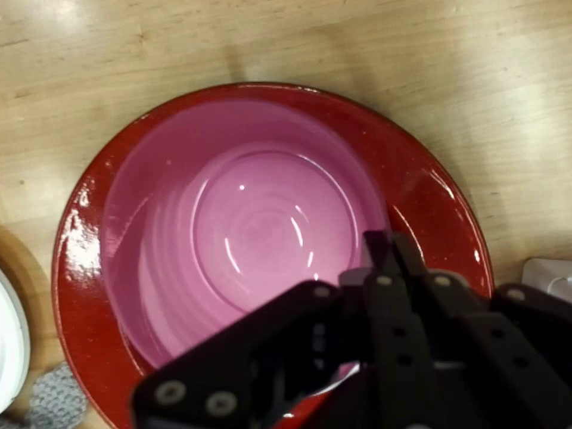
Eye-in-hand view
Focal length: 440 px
- Tell me: the surface at [86, 98] or the surface at [465, 274], which is nearer the camera?
1) the surface at [86, 98] 2) the surface at [465, 274]
- 2)
- Determine whether the surface at [552, 84] is located at a distance greater than 0.6 m from the camera.
1) No 2) Yes
- 1)
- How much more distant than the surface at [527, 83] is the surface at [62, 285]?
1) 0.028 m 2) 0.041 m
- 2)
- Give the 3D distance separating the surface at [465, 274] and the surface at [527, 83].
1) 0.108 m 2) 0.023 m 3) 0.065 m 4) 0.039 m
- 1)
- Need depth of the surface at [254, 329] from the camera.
1) 0.042 m 2) 0.102 m 3) 0.066 m 4) 0.027 m
- 2)
- Along the viewing direction, how far away is the surface at [542, 373]?
1) 0.028 m 2) 0.057 m 3) 0.081 m 4) 0.040 m
- 3)
- Estimate the distance that separates the surface at [254, 329] and the surface at [552, 84].
1) 0.103 m 2) 0.216 m
- 2)
